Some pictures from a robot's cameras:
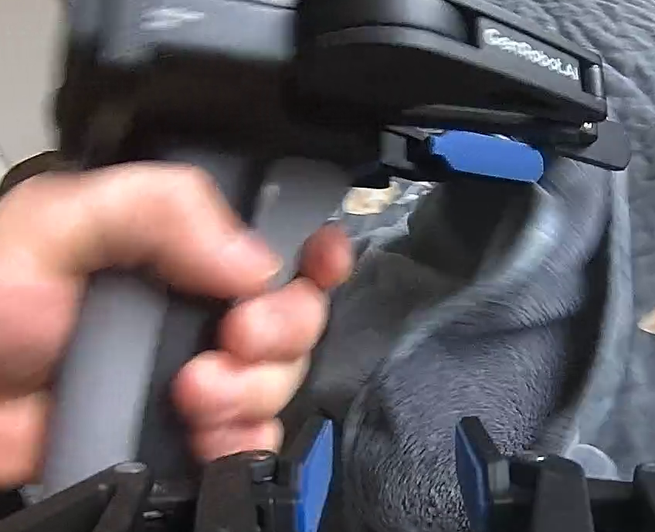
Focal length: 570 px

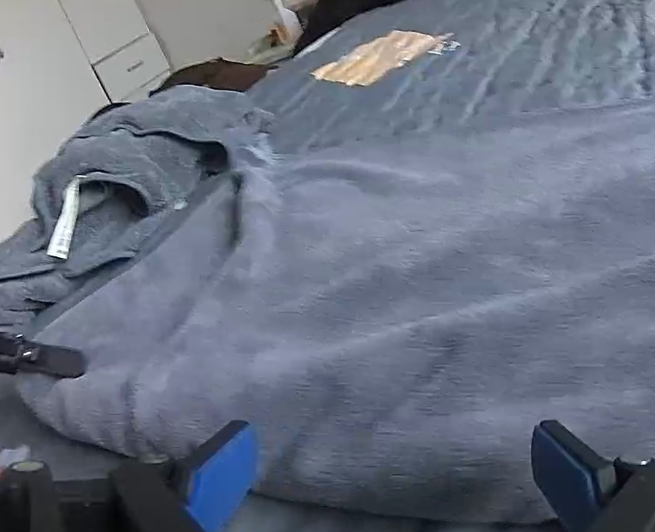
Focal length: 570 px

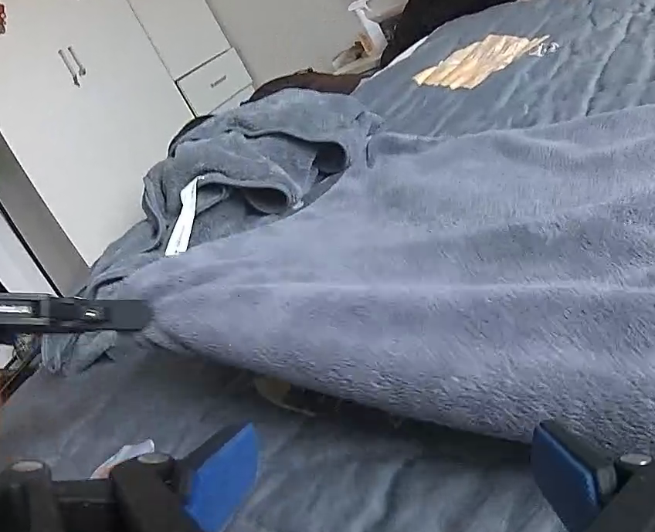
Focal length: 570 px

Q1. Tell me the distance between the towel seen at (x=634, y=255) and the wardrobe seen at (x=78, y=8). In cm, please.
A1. Around 222.4cm.

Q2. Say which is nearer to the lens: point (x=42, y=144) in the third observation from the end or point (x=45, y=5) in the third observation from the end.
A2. That's point (x=45, y=5) in the third observation from the end.

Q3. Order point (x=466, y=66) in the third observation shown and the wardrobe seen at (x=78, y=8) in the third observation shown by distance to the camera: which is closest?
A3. Point (x=466, y=66) in the third observation shown is nearer the lens.

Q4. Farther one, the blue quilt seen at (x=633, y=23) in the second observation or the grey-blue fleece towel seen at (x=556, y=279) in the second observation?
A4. the blue quilt

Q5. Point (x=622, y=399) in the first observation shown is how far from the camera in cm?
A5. About 29.4cm from the camera.

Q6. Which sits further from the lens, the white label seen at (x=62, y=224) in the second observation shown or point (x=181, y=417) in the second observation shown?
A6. The more distant is the white label seen at (x=62, y=224) in the second observation shown.

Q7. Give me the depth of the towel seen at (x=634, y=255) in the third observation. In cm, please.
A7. That's 25.0cm.

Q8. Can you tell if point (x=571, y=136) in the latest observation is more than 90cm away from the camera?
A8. Nope.

